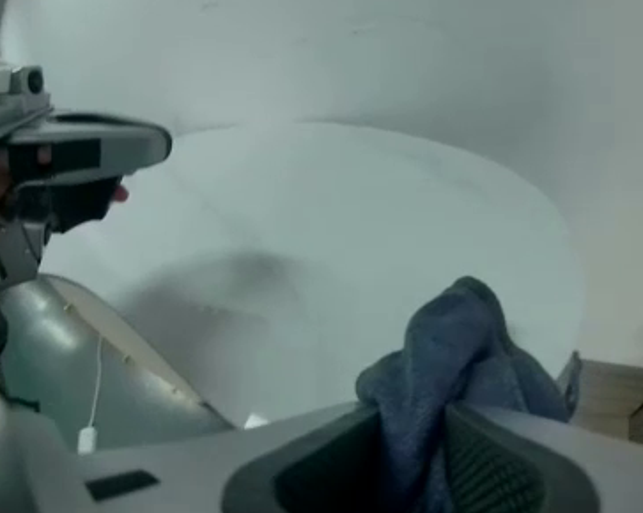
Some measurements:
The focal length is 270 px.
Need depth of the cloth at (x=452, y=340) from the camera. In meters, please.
Approx. 0.103 m

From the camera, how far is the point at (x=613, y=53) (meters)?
Approx. 0.195 m

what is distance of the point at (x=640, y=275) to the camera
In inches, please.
Approx. 13.1 in

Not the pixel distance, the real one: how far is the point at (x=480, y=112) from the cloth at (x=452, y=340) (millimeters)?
Approx. 472 mm

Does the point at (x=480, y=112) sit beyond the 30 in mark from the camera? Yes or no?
No

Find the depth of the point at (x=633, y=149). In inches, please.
Approx. 9.6 in

